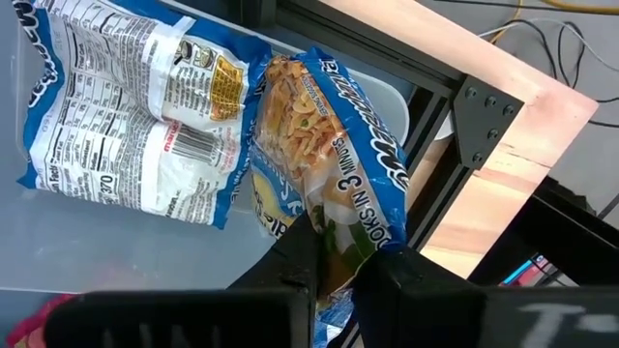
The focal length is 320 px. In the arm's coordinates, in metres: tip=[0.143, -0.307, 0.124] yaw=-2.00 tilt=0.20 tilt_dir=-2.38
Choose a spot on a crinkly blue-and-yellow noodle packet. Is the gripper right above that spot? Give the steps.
Crinkly blue-and-yellow noodle packet: at (329, 164)
Where the gripper would land: (290, 123)
Offset right in the picture ≈ -0.005 m (as if seen from straight overhead; perspective puts the point's pixel right of the landing spot)
Offset up in the picture ≈ 0.024 m (as if seen from straight overhead; perspective puts the point's pixel below the landing spot)
Picture right, in the arm's axes = (cos(yaw), sin(yaw)) = (cos(-2.00), sin(-2.00)) = (-0.416, -0.909)
Picture up, in the arm's axes = (-sin(yaw), cos(yaw)) = (0.909, -0.416)
Move = offset right · picture right + offset up · picture up = -0.005 · (-0.416, -0.909) + 0.024 · (0.909, -0.416) = (0.024, -0.005) m
Target = tip + move = (0.143, -0.307) + (0.024, -0.005) = (0.167, -0.312) m
Length of the move = √(0.024² + (-0.005)²) = 0.025 m
Lined up (within 0.02 m)? 0.025 ≥ 0.02, so no
